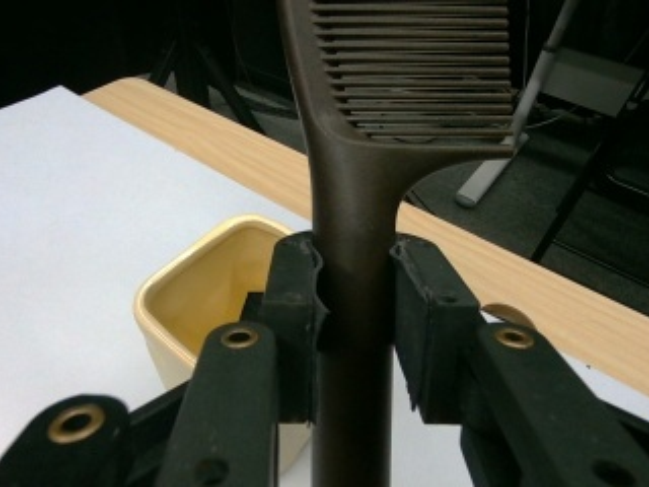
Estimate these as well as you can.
The extra depth of the surface at column 29, row 185 over the surface at column 175, row 333 is 0.17 metres.
The surface at column 574, row 234 lies at roughly 1.30 metres from the camera.
The distance from the camera to the surface at column 595, row 138 is 1.65 metres.
The distance between the lens and the surface at column 108, row 203 is 0.38 metres.
In the comparison between the surface at column 585, row 63 and the surface at column 568, row 161, the closer to the camera is the surface at column 585, row 63.
distance from the surface at column 595, row 138 to the surface at column 568, row 161 is roughly 0.21 metres
